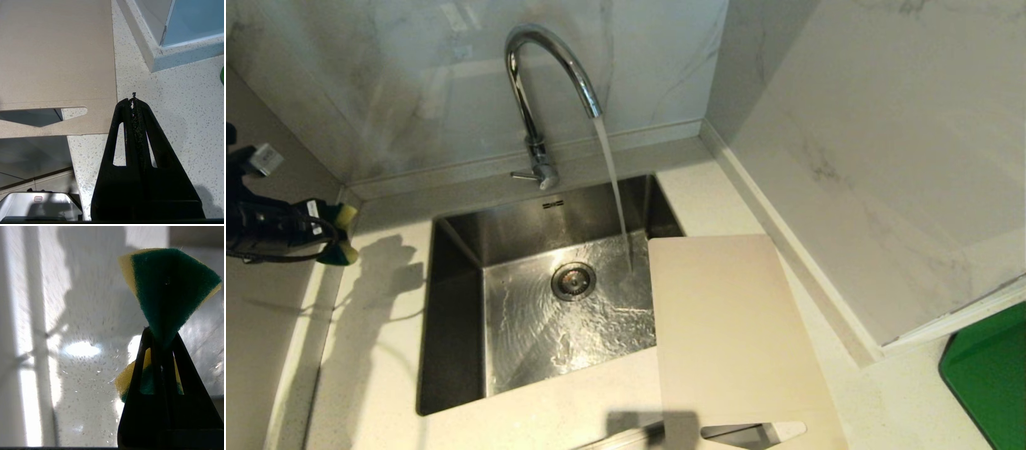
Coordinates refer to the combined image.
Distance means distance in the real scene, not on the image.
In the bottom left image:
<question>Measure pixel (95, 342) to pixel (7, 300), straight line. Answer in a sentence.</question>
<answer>The distance of pixel (95, 342) from pixel (7, 300) is about 11.2 cm.</answer>
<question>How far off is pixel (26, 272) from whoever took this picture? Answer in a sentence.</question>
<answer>From the lens, pixel (26, 272) is about 23.9 cm away.</answer>
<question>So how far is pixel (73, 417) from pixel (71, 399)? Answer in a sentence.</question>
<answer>The distance from pixel (73, 417) to pixel (71, 399) is 2.8 cm.</answer>
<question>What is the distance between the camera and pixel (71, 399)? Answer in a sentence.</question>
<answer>The distance between the lens and pixel (71, 399) is 29.7 cm.</answer>
